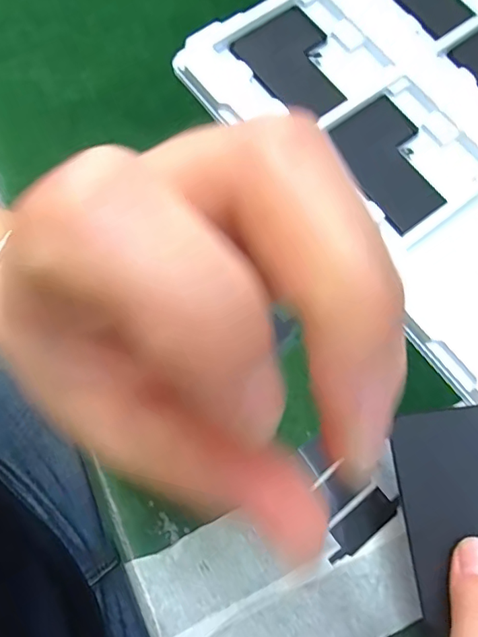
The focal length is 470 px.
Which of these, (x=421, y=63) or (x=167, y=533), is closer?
(x=167, y=533)

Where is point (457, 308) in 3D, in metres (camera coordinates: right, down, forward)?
(0.138, -0.006, 0.299)

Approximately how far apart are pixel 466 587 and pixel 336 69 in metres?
0.328

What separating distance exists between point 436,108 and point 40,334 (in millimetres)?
345

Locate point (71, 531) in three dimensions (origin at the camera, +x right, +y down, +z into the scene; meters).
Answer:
(-0.159, 0.203, 0.452)

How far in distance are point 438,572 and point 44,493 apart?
0.389 metres

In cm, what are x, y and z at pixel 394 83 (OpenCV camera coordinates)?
(11.2, -16.9, 34.1)

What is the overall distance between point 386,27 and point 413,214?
152mm

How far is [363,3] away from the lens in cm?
35.8

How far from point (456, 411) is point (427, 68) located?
0.861 ft

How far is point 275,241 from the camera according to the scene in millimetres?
65

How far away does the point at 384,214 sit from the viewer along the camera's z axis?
1.030 ft

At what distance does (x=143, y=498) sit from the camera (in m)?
0.269

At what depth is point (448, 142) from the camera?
0.333 meters

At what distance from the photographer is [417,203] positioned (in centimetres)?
31.6

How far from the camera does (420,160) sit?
326mm

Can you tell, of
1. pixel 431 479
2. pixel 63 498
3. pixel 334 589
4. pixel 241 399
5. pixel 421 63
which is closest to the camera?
pixel 241 399

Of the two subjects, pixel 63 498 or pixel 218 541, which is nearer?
pixel 218 541

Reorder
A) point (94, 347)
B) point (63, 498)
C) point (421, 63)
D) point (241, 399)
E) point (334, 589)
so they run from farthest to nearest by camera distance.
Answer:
point (63, 498)
point (421, 63)
point (334, 589)
point (94, 347)
point (241, 399)

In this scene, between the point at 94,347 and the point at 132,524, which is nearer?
the point at 94,347

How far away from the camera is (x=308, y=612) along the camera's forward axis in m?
0.259

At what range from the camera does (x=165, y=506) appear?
26.9 centimetres

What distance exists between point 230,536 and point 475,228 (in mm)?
247
